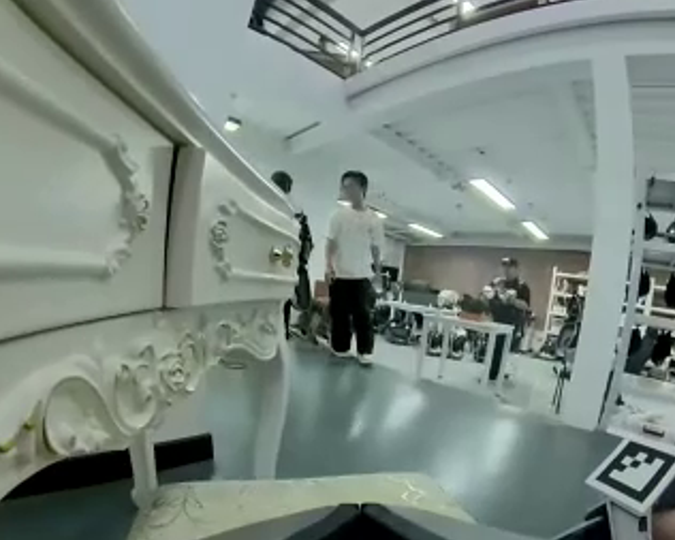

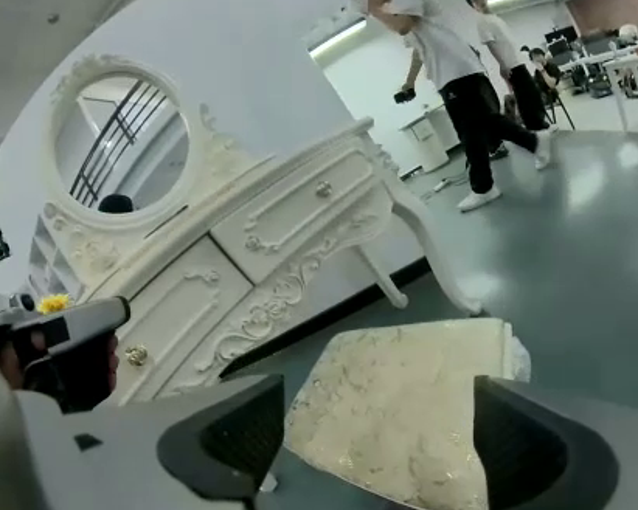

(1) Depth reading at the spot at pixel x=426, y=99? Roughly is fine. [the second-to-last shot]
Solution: Measured from the camera, the spot at pixel x=426, y=99 is 2.5m away.
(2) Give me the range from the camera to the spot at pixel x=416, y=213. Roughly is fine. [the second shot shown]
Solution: The estimated depth of the spot at pixel x=416, y=213 from the camera is 0.6m.
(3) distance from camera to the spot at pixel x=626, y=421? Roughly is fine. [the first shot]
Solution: Measured from the camera, the spot at pixel x=626, y=421 is 1.6m away.
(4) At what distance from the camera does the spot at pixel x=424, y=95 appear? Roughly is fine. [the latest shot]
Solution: The spot at pixel x=424, y=95 lies at roughly 2.7m from the camera.
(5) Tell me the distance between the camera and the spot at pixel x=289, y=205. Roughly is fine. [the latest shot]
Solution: The z-distance from the camera to the spot at pixel x=289, y=205 is 0.4m.
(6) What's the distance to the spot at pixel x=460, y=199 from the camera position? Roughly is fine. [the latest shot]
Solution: Relative to the camera, the spot at pixel x=460, y=199 sits at a depth of 1.6m.
